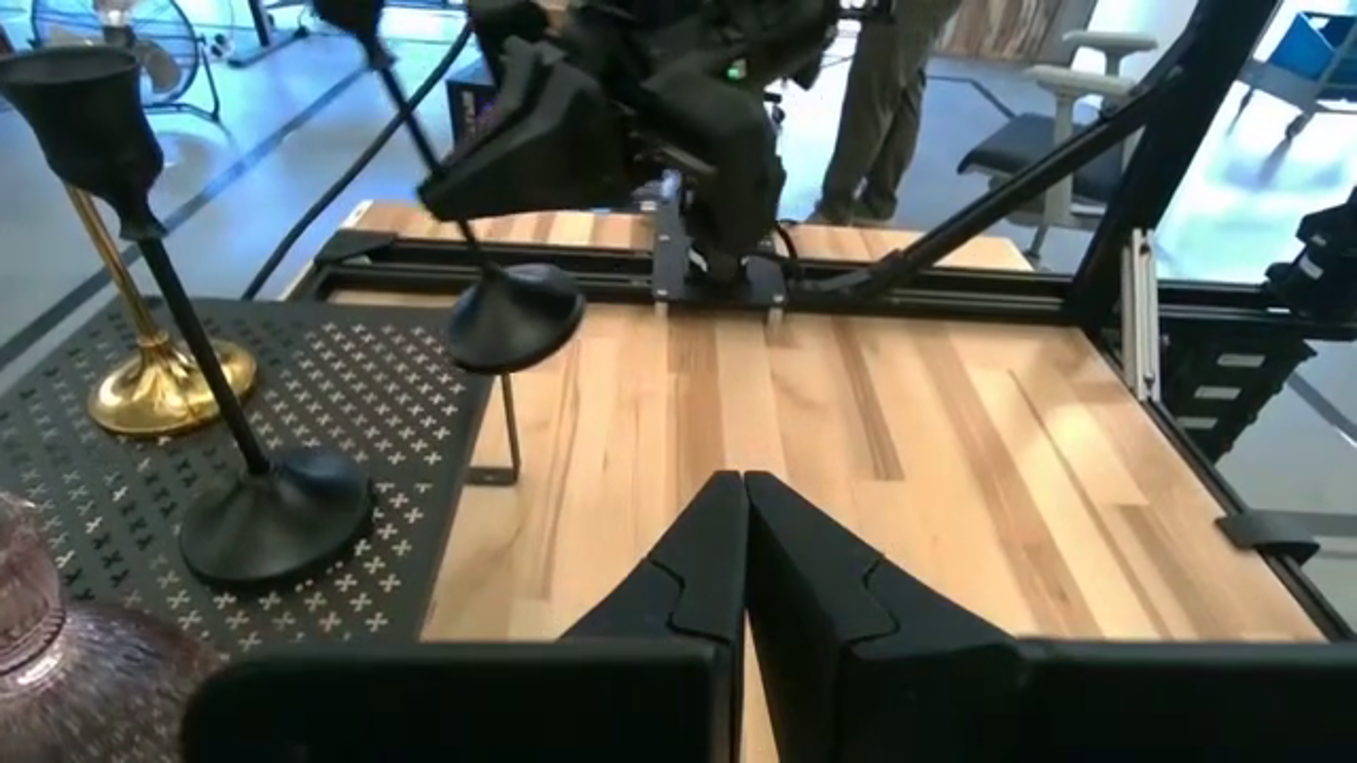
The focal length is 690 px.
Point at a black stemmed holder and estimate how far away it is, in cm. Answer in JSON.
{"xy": [270, 522], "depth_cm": 25.2}
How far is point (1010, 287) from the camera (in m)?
0.695
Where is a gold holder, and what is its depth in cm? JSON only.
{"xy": [153, 401], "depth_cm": 30.9}
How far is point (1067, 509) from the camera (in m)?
0.491
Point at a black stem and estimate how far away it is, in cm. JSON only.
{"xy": [153, 251], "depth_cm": 19.6}
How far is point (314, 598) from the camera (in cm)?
25.1
